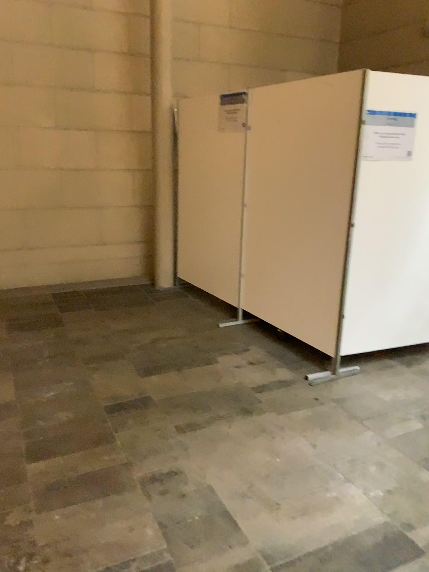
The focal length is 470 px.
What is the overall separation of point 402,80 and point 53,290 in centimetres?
372

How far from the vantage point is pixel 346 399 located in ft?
9.69

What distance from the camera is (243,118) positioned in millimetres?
3785

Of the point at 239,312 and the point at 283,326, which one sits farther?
the point at 239,312

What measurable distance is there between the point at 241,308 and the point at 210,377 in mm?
1097

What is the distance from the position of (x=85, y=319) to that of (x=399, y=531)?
3035 millimetres

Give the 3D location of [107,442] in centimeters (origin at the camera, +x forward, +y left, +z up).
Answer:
(247, 56, -82)

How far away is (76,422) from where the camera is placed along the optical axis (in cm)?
263

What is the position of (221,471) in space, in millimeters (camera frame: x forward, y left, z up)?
(2266, -28, -894)

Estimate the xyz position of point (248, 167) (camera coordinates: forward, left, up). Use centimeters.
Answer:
(381, -26, 94)

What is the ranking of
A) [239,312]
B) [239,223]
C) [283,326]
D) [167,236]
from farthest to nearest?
[167,236] → [239,312] → [239,223] → [283,326]

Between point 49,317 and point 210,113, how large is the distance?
2306 mm

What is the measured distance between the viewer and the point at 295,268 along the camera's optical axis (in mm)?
3465

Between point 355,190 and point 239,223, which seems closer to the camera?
point 355,190

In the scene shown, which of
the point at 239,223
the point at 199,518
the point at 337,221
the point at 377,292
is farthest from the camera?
the point at 239,223

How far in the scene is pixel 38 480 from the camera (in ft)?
7.13

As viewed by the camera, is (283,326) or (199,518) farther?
(283,326)

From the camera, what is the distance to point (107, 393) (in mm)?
2961

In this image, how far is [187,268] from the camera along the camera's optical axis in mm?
4918

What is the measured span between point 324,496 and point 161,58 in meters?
4.09

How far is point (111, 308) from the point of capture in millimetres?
4492

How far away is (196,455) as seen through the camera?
2.38 metres

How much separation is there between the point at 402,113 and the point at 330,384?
1.78 m
